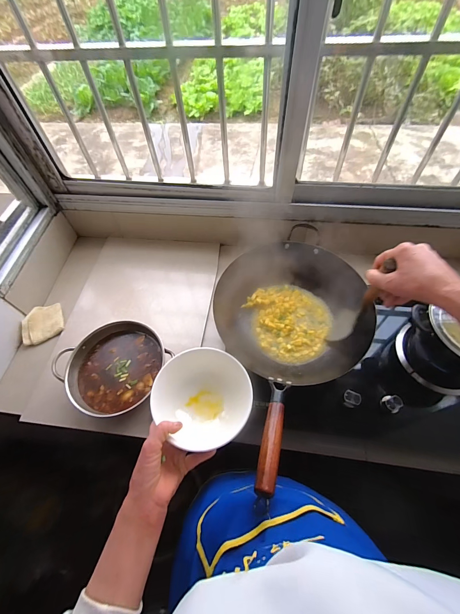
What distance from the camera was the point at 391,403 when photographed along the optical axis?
0.66 meters

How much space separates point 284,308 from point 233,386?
34.8 cm

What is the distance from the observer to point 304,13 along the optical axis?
46.0 cm

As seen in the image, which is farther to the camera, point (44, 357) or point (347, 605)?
point (44, 357)

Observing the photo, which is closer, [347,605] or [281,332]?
[347,605]

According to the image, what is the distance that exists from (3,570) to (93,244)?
42.38 inches

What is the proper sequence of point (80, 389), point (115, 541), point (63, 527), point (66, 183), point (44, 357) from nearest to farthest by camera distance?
point (115, 541), point (80, 389), point (44, 357), point (66, 183), point (63, 527)

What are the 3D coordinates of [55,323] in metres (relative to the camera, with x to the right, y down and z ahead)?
(-0.487, 0.046, 0.775)

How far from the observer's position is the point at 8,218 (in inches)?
32.96

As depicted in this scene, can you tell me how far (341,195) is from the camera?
748 millimetres

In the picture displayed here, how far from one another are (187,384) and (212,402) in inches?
2.04

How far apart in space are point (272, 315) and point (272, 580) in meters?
0.55

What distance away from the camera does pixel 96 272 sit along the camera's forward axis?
2.807 ft

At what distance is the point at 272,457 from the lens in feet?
1.48

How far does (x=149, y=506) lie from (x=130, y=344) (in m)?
0.41

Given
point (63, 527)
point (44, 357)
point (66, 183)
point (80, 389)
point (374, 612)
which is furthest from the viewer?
point (63, 527)

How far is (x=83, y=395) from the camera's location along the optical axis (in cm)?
63.3

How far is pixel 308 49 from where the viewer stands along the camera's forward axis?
49.4 centimetres

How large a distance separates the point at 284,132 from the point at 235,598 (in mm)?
761

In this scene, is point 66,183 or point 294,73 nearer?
point 294,73

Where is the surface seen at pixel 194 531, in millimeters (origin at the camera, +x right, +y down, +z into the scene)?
(-63, 395, 489)

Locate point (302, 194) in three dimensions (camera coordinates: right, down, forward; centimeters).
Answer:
(19.6, -30.3, 74.8)

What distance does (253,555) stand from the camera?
355mm
